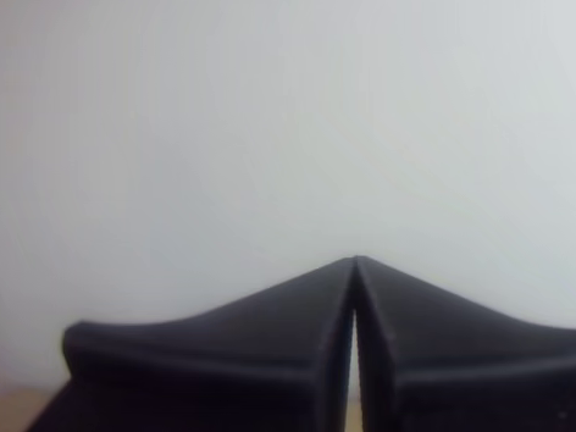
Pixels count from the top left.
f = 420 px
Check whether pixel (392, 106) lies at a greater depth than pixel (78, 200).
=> No.
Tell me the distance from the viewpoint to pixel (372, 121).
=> Approximately 661 mm.
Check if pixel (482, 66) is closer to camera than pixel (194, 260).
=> Yes.
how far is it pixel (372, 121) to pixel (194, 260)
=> Approximately 410 mm.
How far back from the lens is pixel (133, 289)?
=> Approximately 826 mm.
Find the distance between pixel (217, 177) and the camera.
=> Approximately 750 mm.
